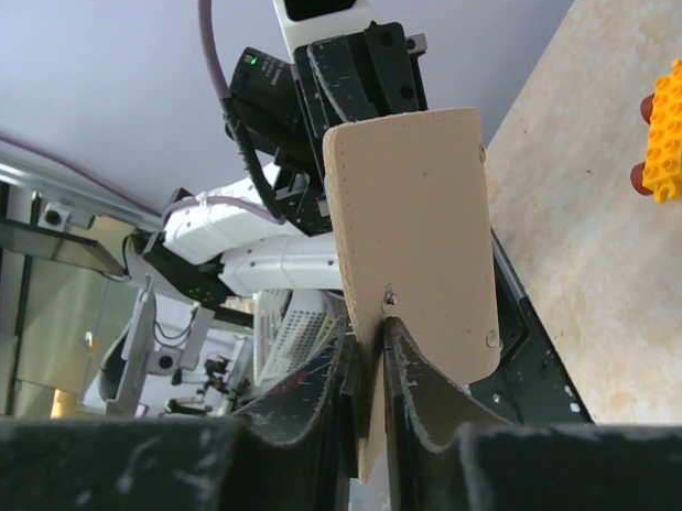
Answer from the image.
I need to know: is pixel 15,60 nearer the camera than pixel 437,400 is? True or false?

False.

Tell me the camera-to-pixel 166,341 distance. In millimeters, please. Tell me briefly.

The depth is 868 mm.

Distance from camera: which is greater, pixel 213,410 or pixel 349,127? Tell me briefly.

Pixel 213,410, it's more distant.

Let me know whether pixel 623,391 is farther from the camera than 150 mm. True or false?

True.

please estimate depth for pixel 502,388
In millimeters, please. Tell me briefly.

It's roughly 460 mm from the lens.

